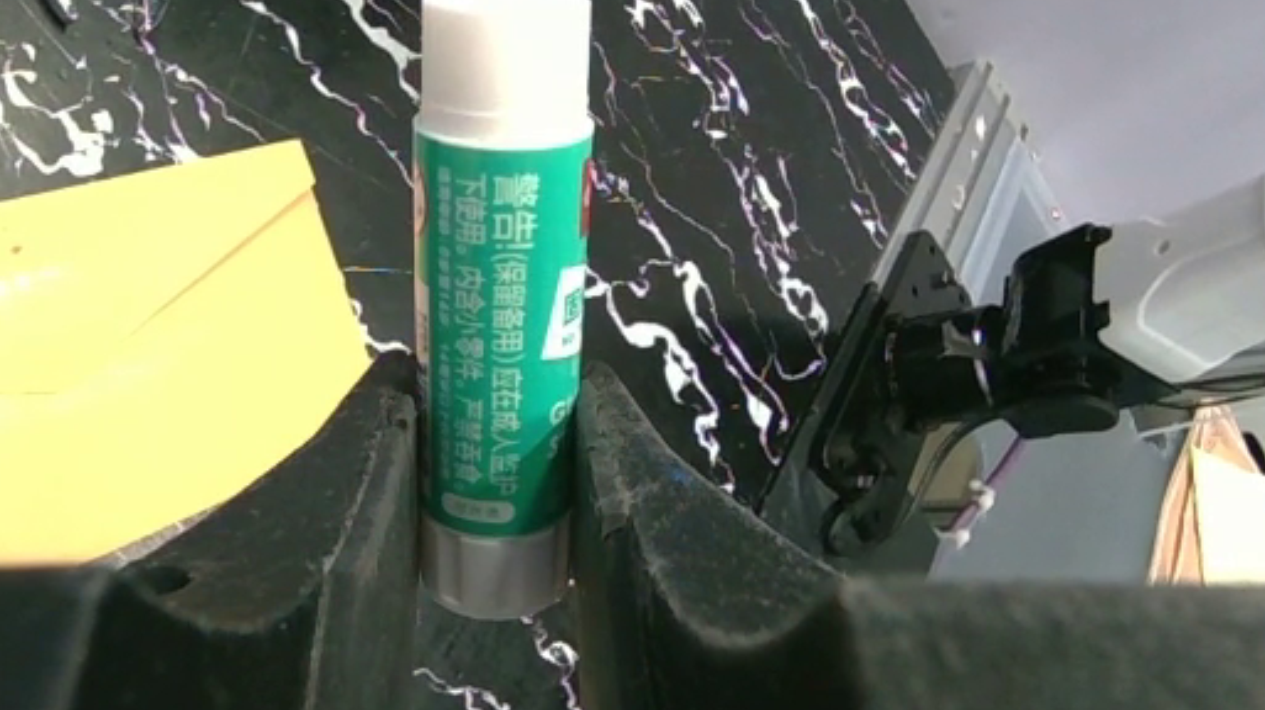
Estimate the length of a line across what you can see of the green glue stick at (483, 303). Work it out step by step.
True span ≈ 1.8 cm
Opposite edges: (420, 303), (583, 303)
Span in the image = 583 − 420 = 163 px
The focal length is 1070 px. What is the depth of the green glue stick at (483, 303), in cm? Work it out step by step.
Depth = focal length × true span ÷ span in the image = 1070 × 1.8 ÷ 163 = 11.8 cm
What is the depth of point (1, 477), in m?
0.301
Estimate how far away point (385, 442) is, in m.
0.108
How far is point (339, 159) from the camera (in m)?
0.402
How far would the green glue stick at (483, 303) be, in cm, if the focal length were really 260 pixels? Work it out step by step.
Depth = focal length × true span ÷ span in the image = 260 × 1.8 ÷ 163 = 2.9 cm
